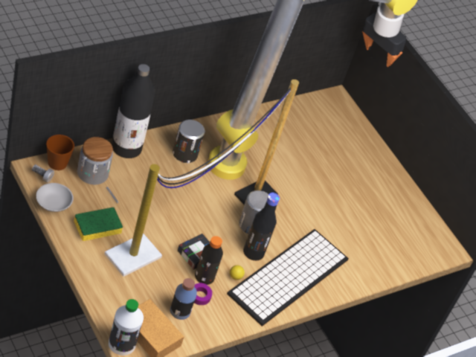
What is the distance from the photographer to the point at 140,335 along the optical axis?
2.976 meters

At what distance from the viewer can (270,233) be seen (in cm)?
318.0

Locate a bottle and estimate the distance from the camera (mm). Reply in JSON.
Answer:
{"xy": [126, 328], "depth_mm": 2883}

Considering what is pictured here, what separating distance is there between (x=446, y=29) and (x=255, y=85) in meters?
2.587

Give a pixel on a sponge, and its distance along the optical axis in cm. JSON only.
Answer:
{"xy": [98, 224], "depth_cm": 318.7}

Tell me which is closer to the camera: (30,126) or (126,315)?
(126,315)

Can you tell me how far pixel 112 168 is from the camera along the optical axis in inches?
132.60

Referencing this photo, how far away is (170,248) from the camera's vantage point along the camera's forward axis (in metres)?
3.224

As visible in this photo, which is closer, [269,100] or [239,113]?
[239,113]

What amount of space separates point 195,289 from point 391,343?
1082mm

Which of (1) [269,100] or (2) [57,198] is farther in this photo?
(1) [269,100]

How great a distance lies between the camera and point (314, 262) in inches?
129.04

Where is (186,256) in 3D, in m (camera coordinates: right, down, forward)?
(-0.137, 0.206, 3.195)

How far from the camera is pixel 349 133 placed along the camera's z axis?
3670 mm

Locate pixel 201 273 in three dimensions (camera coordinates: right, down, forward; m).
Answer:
(-0.096, 0.247, 3.140)

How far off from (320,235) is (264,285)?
259 mm

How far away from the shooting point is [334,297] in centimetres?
323.4

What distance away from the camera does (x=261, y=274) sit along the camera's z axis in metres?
3.209

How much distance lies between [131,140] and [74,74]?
0.287 metres
